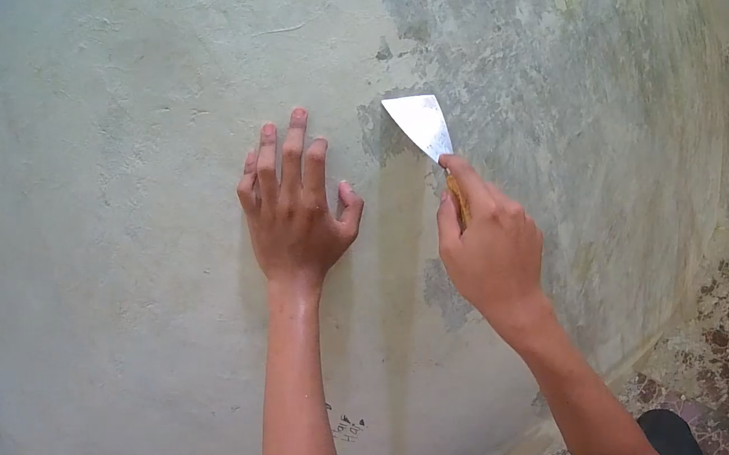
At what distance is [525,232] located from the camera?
0.25 metres

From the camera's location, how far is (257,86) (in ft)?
0.96

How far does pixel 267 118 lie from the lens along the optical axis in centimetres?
30.3

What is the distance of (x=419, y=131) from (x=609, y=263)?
2.015 feet

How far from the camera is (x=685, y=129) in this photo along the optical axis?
0.67 metres

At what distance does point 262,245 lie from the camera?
1.032 ft

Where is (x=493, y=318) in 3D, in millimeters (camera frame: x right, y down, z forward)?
(97, 71, 248)

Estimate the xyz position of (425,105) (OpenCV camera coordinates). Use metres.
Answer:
(0.060, -0.128, 0.343)

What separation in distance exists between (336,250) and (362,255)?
68 mm

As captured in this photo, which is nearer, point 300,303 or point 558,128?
point 300,303

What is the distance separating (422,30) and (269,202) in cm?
23.7

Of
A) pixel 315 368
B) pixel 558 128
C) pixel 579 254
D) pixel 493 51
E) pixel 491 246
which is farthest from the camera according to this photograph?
pixel 579 254

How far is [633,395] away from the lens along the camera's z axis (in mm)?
917

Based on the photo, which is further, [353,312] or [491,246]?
[353,312]

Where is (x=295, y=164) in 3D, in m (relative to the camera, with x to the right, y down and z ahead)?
(-0.060, -0.052, 0.290)

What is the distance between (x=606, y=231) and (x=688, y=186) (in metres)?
0.65

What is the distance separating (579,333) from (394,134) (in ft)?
2.16

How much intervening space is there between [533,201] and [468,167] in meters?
0.26

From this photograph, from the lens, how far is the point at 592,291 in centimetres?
63.8

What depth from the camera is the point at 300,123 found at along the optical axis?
11.95 inches

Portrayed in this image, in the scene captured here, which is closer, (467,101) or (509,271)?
(509,271)

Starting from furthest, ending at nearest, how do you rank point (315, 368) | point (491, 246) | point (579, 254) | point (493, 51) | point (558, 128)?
1. point (579, 254)
2. point (558, 128)
3. point (493, 51)
4. point (315, 368)
5. point (491, 246)

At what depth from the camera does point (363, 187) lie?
1.180ft
